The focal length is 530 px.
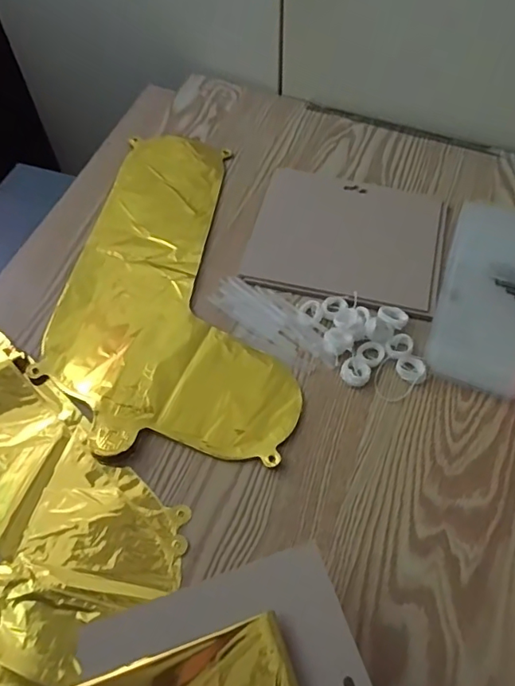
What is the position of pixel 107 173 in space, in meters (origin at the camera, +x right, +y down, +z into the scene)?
(-0.176, -0.198, 0.633)

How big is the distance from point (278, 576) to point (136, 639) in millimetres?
97

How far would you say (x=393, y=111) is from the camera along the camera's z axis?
700 mm

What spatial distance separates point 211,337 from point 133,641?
0.271 metres

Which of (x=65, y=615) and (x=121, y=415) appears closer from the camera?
(x=65, y=615)

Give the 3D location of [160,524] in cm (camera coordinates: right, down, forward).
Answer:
(-7.7, 14.5, 41.0)

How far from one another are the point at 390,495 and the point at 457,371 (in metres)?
0.143

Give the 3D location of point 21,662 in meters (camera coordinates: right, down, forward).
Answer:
(-0.165, 0.223, 0.353)

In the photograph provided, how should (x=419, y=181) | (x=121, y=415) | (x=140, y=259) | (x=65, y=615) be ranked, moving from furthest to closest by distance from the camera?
(x=419, y=181)
(x=140, y=259)
(x=121, y=415)
(x=65, y=615)

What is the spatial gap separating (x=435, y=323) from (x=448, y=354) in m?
0.033

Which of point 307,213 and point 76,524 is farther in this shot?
point 307,213

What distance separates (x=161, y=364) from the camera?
0.486 metres

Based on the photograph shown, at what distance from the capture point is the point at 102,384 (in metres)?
0.472

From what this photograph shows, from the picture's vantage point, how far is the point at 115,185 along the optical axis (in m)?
0.624

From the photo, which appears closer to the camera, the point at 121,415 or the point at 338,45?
the point at 121,415

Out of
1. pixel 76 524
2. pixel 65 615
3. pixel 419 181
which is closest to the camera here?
pixel 65 615

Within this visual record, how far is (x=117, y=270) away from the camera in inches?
21.81

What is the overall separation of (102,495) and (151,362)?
0.127 meters

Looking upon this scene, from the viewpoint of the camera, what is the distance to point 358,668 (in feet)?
1.004

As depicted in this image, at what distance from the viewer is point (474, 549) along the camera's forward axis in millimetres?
396

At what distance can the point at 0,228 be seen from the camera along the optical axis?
0.654 meters

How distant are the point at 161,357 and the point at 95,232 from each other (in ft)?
0.614

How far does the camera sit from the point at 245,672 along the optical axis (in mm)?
303
